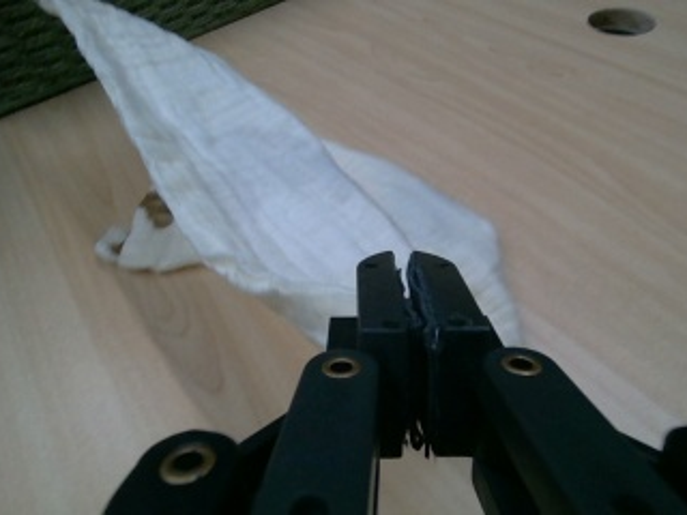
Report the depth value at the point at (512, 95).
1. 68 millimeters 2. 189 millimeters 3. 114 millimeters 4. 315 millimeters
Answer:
4.
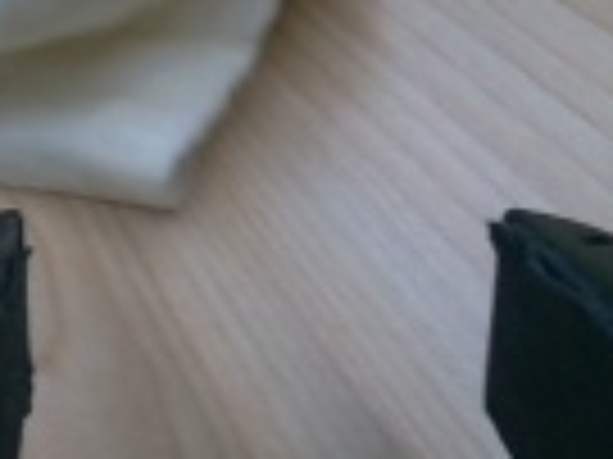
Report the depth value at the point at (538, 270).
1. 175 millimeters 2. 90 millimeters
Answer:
2.
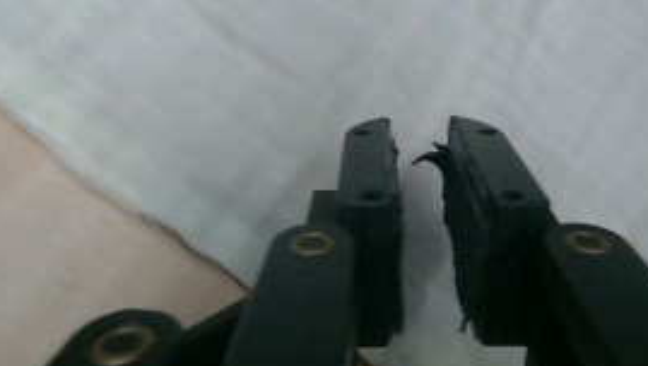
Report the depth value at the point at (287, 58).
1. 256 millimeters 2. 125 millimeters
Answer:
2.
